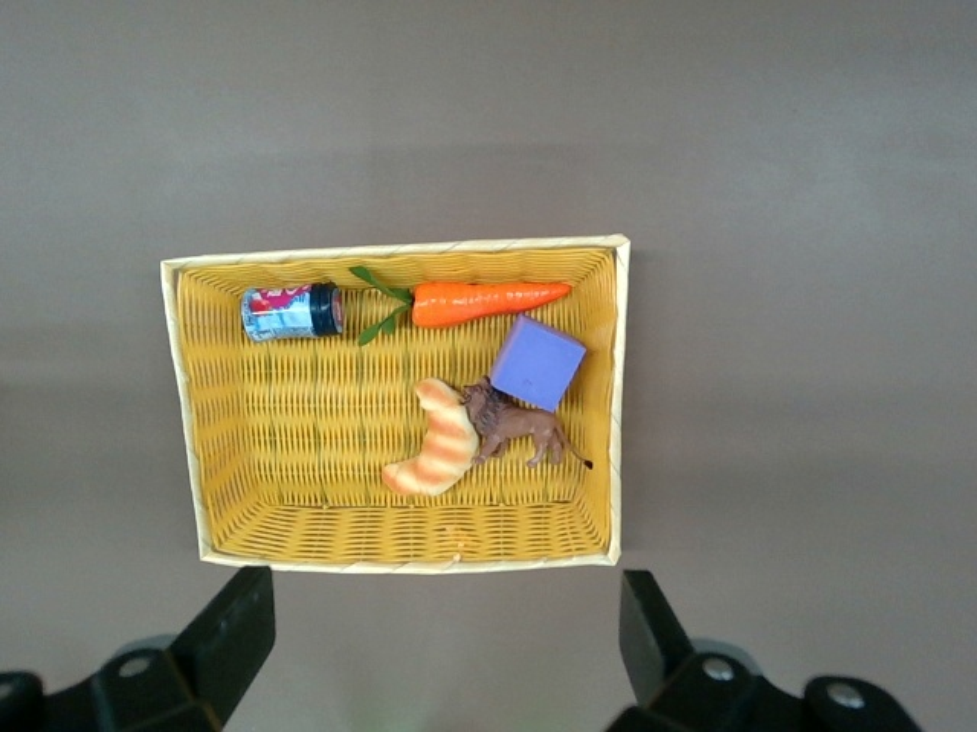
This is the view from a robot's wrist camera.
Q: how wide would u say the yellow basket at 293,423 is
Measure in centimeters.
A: ~38.0 centimeters
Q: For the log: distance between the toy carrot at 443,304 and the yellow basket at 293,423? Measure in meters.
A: ~0.194 meters
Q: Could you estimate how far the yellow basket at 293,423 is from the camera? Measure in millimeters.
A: ~573 millimeters
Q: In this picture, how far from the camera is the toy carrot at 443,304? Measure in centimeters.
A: ~51.7 centimeters
